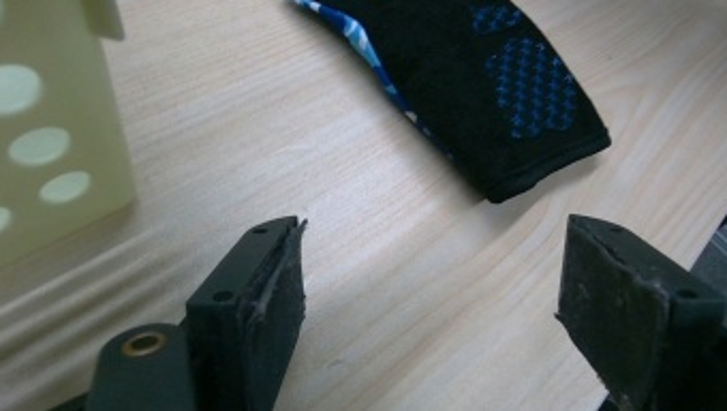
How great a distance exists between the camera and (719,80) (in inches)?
9.07

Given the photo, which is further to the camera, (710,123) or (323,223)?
(710,123)

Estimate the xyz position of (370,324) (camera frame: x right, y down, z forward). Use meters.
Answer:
(0.002, 0.032, 0.124)

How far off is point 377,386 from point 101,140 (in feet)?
0.27

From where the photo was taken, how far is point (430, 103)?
0.504 feet

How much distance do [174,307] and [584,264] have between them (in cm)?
9.3

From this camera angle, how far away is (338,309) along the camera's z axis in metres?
0.12

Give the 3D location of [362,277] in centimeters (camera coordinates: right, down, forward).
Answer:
(0.0, 2.0, 13.0)

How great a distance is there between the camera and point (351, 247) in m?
0.13

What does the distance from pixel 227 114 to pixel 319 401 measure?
0.09 meters

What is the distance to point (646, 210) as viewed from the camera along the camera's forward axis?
17.1cm

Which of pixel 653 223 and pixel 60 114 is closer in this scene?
pixel 60 114

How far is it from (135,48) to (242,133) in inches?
1.70

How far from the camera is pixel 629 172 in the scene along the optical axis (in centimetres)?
17.8

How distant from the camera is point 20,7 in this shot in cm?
6.5

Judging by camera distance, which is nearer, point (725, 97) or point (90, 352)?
point (90, 352)

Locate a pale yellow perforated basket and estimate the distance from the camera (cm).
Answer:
(31,150), 8.6 cm

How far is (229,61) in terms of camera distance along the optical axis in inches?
6.10
